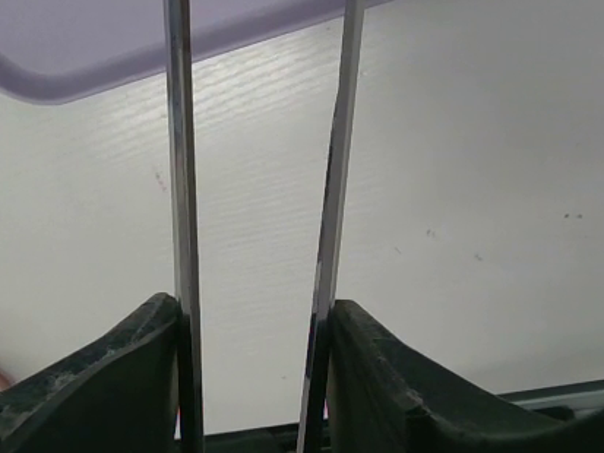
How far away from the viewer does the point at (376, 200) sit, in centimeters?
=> 27.8 cm
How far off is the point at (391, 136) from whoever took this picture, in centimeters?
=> 25.6 cm
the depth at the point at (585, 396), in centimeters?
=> 35.8 cm
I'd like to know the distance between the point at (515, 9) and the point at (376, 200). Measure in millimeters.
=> 100 mm
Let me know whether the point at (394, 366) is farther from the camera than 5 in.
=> no
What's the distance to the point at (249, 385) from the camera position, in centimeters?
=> 37.7 cm
